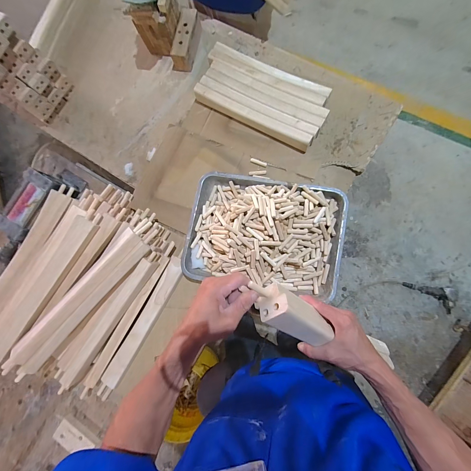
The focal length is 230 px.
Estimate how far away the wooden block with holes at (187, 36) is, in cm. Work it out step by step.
Edges: (194, 8), (178, 71)
Physical size ≈ 20.0 cm
Apparent size = √((194 − 178)² + (71 − 8)²) = 65 px
Distance = focal length × physical size ÷ apparent size = 230 × 20.0 ÷ 65 = 70.8 cm
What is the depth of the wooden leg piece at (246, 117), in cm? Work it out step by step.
Edges: (194, 91), (310, 144)
Physical size ≈ 36.8 cm
Apparent size = √((310 − 194)² + (144 − 91)²) = 128 px
Distance = focal length × physical size ÷ apparent size = 230 × 36.8 ÷ 128 = 66.1 cm
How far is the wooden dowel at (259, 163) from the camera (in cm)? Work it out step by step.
Edges: (250, 159), (267, 165)
Physical size ≈ 5.3 cm
Apparent size = √((267 − 250)² + (165 − 159)²) = 18 px
Distance = focal length × physical size ÷ apparent size = 230 × 5.3 ÷ 18 = 67.7 cm
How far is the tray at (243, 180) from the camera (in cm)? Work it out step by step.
Edges: (189, 222), (343, 246)
Physical size ≈ 41.0 cm
Apparent size = √((343 − 189)² + (246 − 222)²) = 156 px
Distance = focal length × physical size ÷ apparent size = 230 × 41.0 ÷ 156 = 60.4 cm
